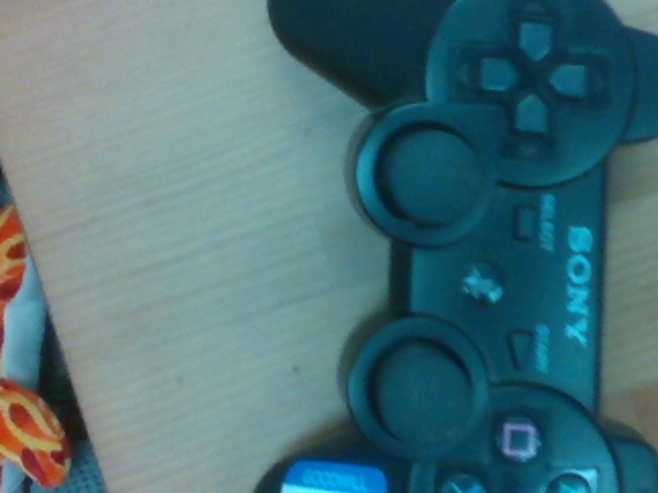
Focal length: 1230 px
- Locate the gamepad and estimate the distance from the camera (centimetres). Write "not visible" for anything that's not in the picture.
- (471, 290), 23.5cm
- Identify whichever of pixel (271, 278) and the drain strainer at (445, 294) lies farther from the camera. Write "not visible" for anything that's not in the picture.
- not visible
- Determine whether pixel (496, 481) is positioned at a distance of less than 10cm from the camera.
- no
